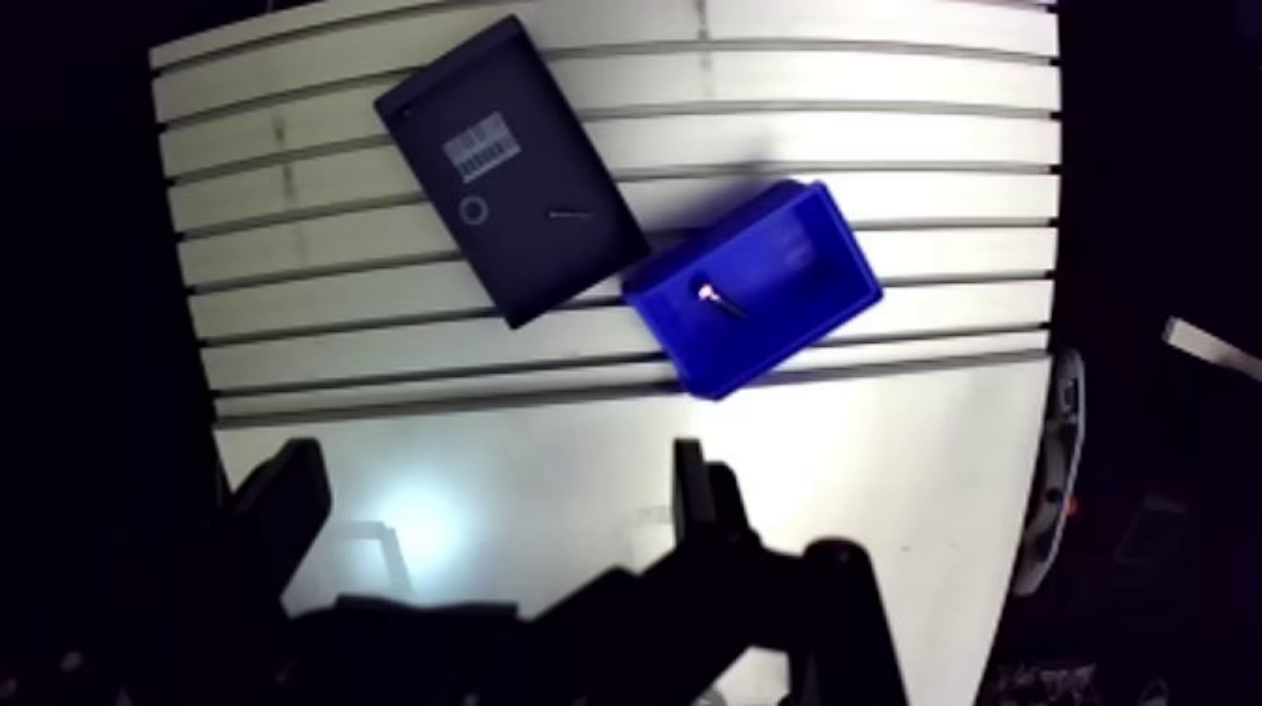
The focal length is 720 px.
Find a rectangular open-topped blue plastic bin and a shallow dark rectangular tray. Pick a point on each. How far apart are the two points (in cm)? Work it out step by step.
Rectangular open-topped blue plastic bin: at (765, 282), depth: about 58.0 cm
Shallow dark rectangular tray: at (502, 158), depth: about 53.0 cm
Gap across the image: about 22.7 cm
Depth gap = 58.0 - 53.0 = 5.0 cm
Total distance = sqrt(gap across the image^2 + depth gap^2) = sqrt(22.7^2 + 5.0^2) = 23.2 cm
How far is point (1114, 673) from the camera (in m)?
2.148
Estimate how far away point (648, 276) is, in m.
0.537
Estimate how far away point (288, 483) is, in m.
0.148
